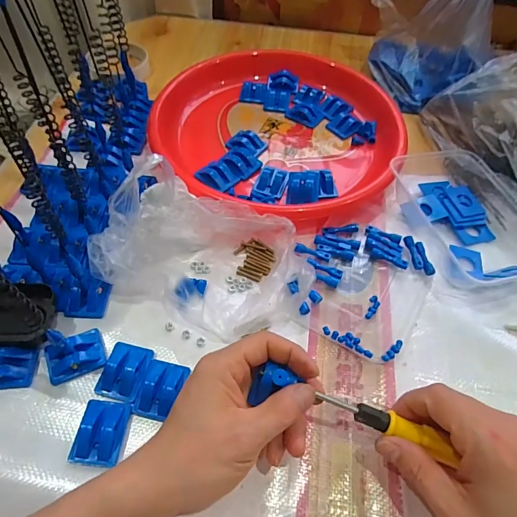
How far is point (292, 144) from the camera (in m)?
0.472
